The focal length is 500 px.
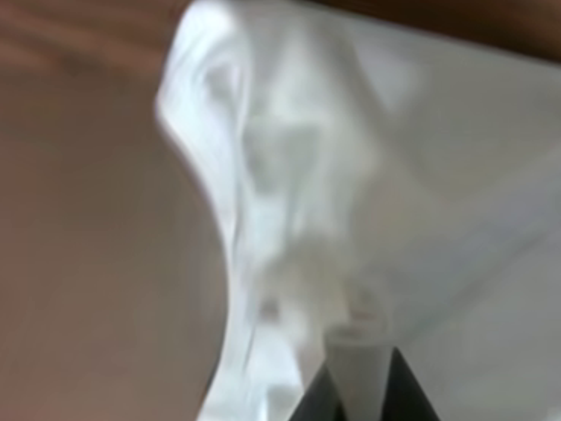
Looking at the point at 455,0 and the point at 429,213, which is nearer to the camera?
the point at 455,0

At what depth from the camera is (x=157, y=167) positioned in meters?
0.205

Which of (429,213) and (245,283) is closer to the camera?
(429,213)

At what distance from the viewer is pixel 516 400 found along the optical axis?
0.208m

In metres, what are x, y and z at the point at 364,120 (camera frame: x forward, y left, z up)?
(0.178, -0.031, 0.033)

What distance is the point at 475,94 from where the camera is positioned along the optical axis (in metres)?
0.169

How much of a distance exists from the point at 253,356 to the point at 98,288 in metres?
0.074

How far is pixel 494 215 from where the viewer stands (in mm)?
184

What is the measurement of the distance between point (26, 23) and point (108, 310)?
122 mm

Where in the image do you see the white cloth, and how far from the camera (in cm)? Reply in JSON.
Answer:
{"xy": [476, 195], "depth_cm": 18.3}

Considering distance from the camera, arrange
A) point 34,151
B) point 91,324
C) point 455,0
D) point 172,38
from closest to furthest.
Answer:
point 455,0 → point 172,38 → point 34,151 → point 91,324

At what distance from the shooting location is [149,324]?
236 mm

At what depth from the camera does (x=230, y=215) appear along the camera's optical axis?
0.205m

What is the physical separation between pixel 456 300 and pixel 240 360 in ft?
0.337

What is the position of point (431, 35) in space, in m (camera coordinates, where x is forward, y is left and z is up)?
(0.168, -0.053, 0.062)

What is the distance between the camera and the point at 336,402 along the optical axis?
0.232 feet

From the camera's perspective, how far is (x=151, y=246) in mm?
220
